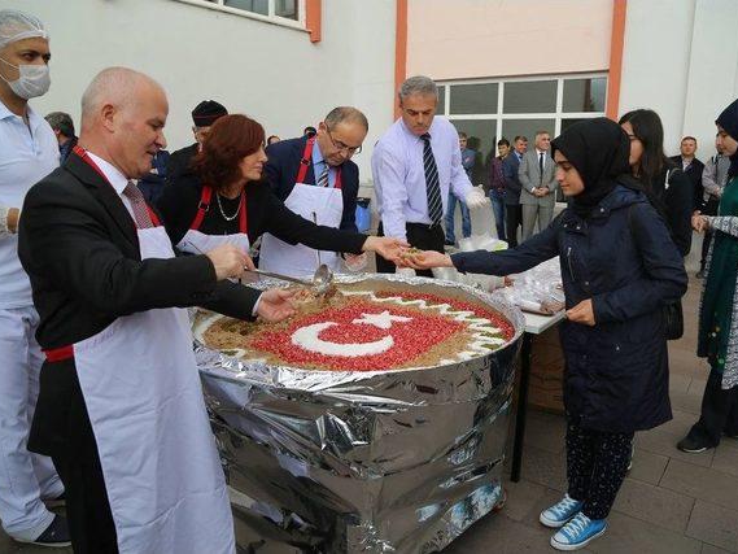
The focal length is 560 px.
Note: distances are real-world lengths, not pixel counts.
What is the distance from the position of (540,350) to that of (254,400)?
2287 millimetres

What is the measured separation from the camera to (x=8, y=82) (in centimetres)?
229

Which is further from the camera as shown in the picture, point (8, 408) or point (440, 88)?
point (440, 88)

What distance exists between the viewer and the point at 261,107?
1074 cm

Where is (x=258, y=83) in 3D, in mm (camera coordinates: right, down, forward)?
(-2063, -3623, 10593)

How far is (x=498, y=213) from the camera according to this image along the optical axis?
10327 millimetres

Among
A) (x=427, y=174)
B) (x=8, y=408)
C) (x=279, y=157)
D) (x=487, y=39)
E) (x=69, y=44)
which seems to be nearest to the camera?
(x=8, y=408)

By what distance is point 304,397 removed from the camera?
1.76 m

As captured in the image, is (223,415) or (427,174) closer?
(223,415)

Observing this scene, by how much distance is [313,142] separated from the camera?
323 cm

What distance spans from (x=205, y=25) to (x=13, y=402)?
8740mm

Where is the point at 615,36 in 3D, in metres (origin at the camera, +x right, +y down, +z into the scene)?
(3.90, -3.79, 8.79)

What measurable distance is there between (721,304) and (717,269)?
19cm

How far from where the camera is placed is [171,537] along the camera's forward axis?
5.52 feet

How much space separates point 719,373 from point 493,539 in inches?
62.4

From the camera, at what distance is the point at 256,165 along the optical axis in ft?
8.29

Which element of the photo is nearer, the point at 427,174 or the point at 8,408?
the point at 8,408

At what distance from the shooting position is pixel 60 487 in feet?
9.10

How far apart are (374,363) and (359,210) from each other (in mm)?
8048

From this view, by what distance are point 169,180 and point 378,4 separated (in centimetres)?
1039

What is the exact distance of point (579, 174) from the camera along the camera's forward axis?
2.10m

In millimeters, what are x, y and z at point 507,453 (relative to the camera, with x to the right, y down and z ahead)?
(804, 1021, 3235)

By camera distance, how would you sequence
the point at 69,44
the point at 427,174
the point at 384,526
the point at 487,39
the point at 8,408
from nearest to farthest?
the point at 384,526 < the point at 8,408 < the point at 427,174 < the point at 69,44 < the point at 487,39
